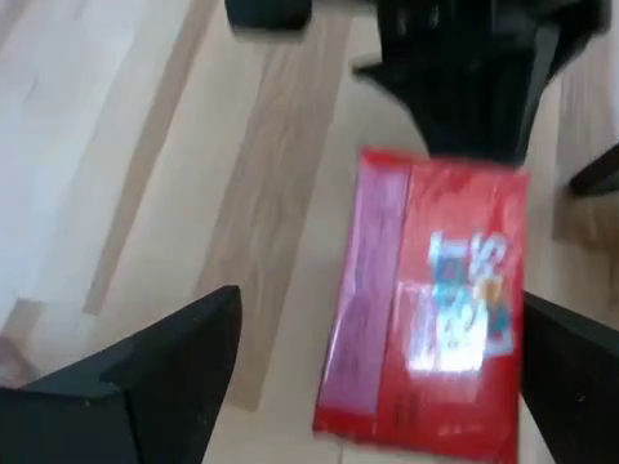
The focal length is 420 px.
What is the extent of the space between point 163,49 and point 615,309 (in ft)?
0.945

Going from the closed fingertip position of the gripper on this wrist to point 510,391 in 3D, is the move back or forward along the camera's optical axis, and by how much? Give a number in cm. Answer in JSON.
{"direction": "back", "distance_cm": 2.8}

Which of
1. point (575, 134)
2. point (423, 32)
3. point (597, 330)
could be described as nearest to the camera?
point (597, 330)

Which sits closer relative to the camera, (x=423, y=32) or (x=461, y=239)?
(x=461, y=239)

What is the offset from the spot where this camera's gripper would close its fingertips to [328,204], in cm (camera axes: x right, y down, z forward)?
(-0.6, -3.4, 11.2)

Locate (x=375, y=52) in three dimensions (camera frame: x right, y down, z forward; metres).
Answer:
(0.040, -0.109, 0.251)

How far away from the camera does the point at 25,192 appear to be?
0.228 metres

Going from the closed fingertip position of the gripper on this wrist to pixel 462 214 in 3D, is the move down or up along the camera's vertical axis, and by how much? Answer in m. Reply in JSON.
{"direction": "up", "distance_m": 0.023}

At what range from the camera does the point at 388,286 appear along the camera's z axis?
89mm

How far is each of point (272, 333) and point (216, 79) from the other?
0.150 m

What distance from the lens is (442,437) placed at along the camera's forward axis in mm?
79

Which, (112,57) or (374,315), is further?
(112,57)

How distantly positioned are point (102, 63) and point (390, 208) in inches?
9.18

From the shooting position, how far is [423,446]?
0.079 metres

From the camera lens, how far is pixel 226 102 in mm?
242

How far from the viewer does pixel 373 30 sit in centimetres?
25.6

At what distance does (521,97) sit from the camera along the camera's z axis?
0.123 metres

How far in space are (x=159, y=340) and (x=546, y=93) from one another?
0.254 meters

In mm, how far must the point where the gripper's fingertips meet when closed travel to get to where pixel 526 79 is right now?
82

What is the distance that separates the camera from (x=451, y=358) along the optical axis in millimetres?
83

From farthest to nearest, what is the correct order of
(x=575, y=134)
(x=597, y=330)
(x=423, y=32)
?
(x=575, y=134), (x=423, y=32), (x=597, y=330)

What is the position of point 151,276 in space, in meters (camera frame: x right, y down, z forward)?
(-0.079, 0.022, 0.212)

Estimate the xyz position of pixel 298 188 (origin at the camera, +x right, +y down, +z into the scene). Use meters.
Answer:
(-0.006, -0.023, 0.224)

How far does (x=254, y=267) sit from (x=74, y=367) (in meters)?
0.147

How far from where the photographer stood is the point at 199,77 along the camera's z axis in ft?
0.813

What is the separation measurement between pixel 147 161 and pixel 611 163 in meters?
0.235

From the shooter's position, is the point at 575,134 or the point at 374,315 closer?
the point at 374,315
